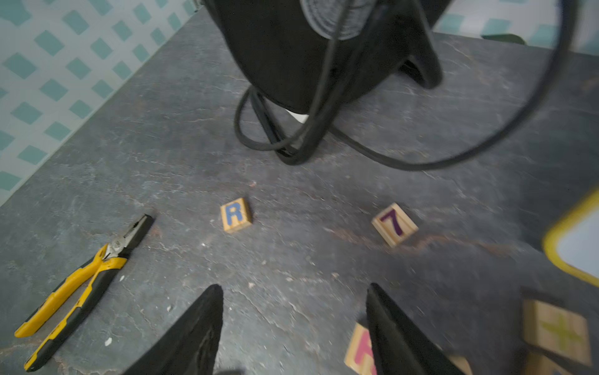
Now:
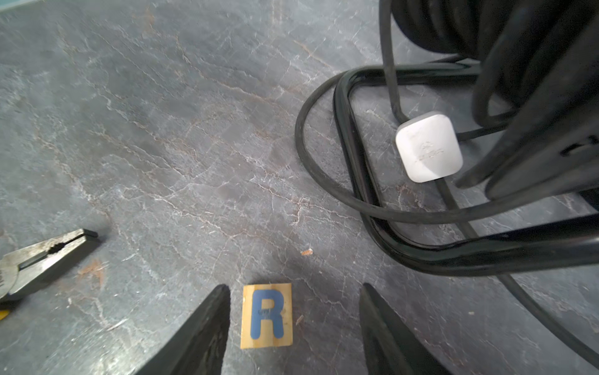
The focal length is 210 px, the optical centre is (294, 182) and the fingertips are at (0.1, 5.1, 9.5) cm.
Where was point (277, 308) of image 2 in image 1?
[237, 209]
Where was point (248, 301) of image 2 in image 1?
[223, 212]
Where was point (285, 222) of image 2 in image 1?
[239, 175]
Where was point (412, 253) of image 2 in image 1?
[295, 157]
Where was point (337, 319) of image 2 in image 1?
[273, 207]
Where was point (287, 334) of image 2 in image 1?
[244, 218]
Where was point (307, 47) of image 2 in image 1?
[232, 75]
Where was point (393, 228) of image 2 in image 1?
[289, 151]
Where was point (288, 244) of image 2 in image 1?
[242, 184]
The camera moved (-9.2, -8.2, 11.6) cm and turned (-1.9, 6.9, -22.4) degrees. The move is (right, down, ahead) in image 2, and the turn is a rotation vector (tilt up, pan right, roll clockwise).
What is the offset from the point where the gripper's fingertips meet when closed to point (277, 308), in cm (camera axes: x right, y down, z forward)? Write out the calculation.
Same point in image 1: (237, 209)
Lens distortion: small
Without the rotation = (237, 209) rotated by (1.9, -6.9, 22.4) degrees = (205, 173)
Parallax in y = 173 - 308 = -135 px
Pixels from centre = 173 - 182 = -9 px
Depth = (focal length * move down - pixels from centre * move ahead) / parallax = (210 * (-8.2) - (-9) * 11.6) / (-135) = (-1722 - (-104.4)) / (-135) = -1617.6 / (-135) = 12.0 cm
Right of the camera ~ -1.0 cm
Down from the camera ~ 6.7 cm
From the fingertips = (right, down, depth) - fingertips = (-1.0, 6.7, 12.0) - (0.1, 5.1, 9.5) = (-1.1, 1.6, 2.5) cm
Between the fingers? no
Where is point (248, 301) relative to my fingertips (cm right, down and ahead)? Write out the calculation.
Same point in image 1: (223, 212)
Lens distortion: small
Without the rotation = (223, 212) rotated by (1.9, -6.9, 22.4) degrees = (189, 171)
Parallax in y = 171 - 301 = -130 px
Pixels from centre = 171 - 182 = -11 px
Depth = (focal length * move down - pixels from centre * move ahead) / parallax = (210 * (-8.2) - (-11) * 11.6) / (-130) = (-1722 - (-127.6)) / (-130) = -1594.4 / (-130) = 12.3 cm
Right of the camera ~ -2.7 cm
Down from the camera ~ 6.6 cm
From the fingertips = (right, down, depth) - fingertips = (-2.7, 6.6, 12.3) - (0.1, 5.1, 9.5) = (-2.8, 1.5, 2.8) cm
Between the fingers? no
